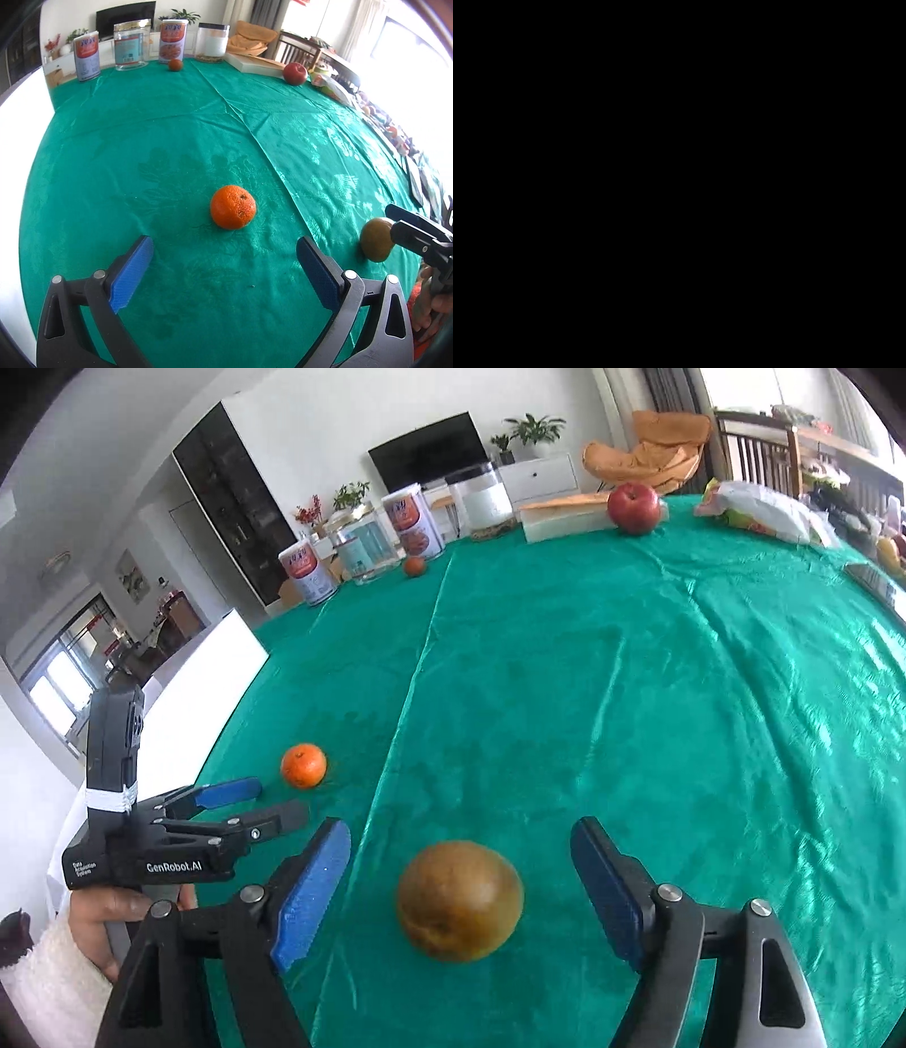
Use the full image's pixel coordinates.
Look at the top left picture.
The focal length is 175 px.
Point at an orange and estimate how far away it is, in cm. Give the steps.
Location: (233, 207)
Edges: (210, 207), (256, 207)
Apparent size = 256 - 210 = 46 px
True size ≈ 3.3 cm
Depth = focal length × true size / apparent size = 175 × 3.3 / 46 = 12.6 cm
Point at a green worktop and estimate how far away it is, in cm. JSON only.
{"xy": [170, 136], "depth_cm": 17.9}
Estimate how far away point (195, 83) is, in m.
0.270
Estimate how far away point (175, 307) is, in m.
0.091
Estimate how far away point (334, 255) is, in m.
0.132
